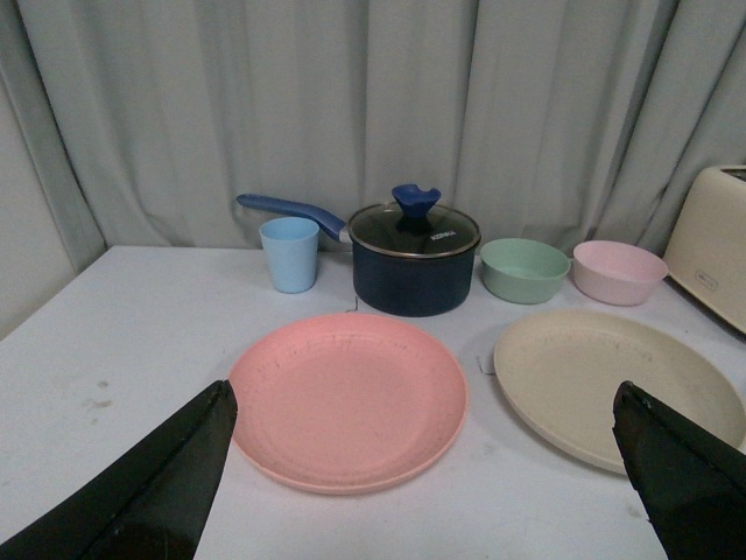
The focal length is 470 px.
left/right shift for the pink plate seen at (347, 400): 3.3 centimetres left
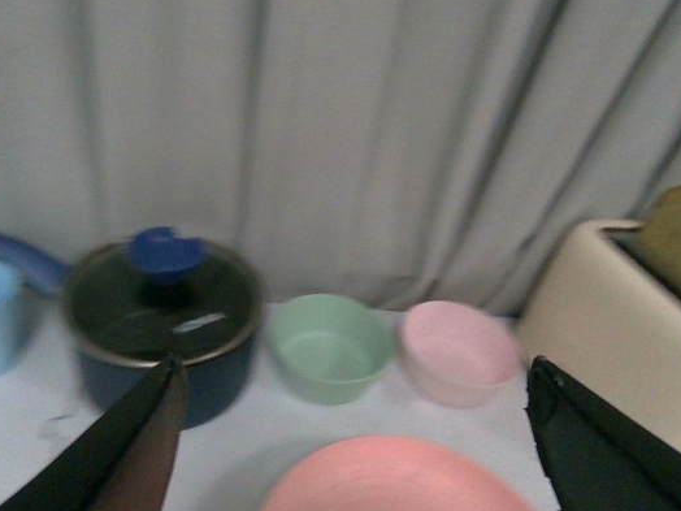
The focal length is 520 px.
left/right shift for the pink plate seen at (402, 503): 7.3 centimetres right
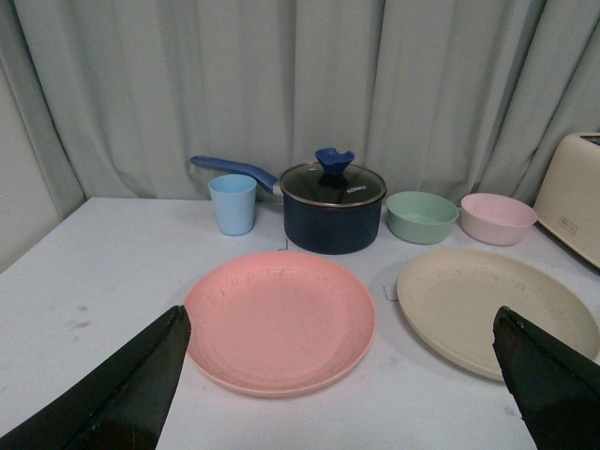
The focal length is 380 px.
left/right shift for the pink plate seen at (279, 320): 3.3 centimetres left
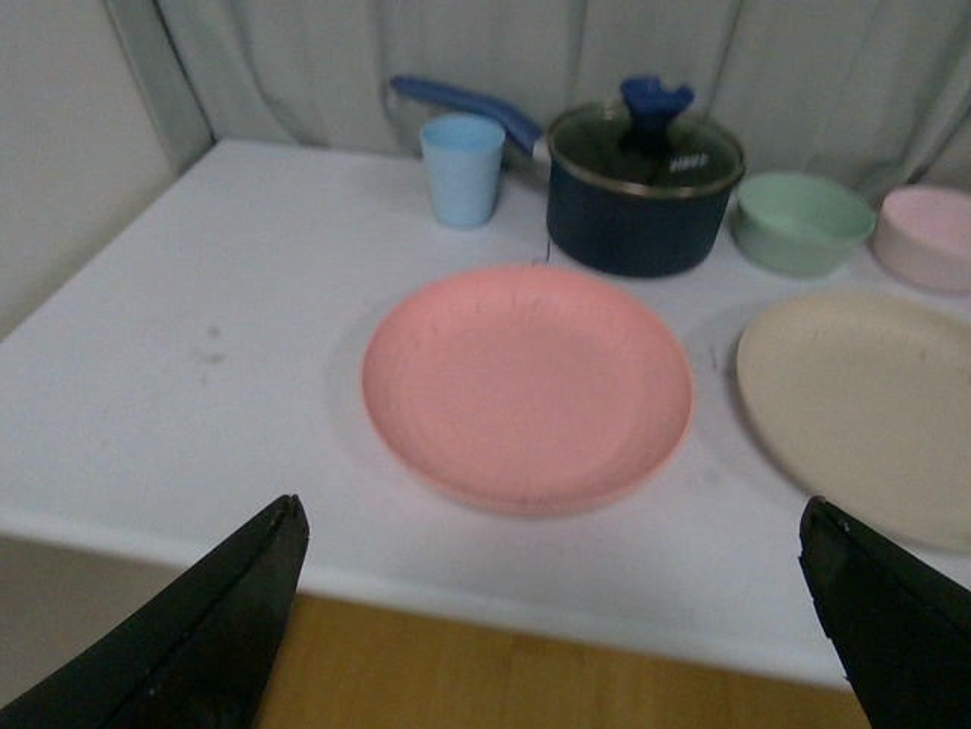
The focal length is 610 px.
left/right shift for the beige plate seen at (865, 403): 26.5 centimetres right
